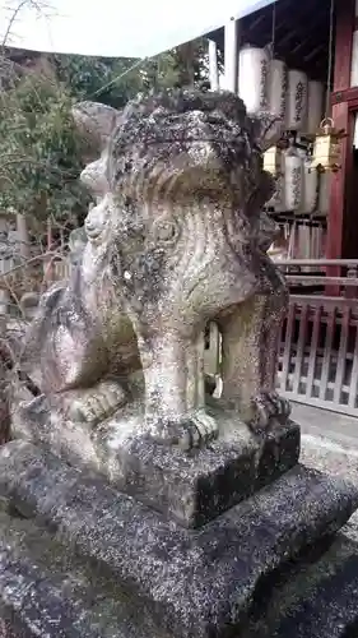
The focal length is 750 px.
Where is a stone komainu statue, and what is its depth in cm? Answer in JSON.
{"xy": [170, 269], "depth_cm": 178.1}
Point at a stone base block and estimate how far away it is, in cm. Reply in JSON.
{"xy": [170, 466], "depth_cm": 176.5}
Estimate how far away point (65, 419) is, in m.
2.083
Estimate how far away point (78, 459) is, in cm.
204.1
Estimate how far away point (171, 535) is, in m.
1.732
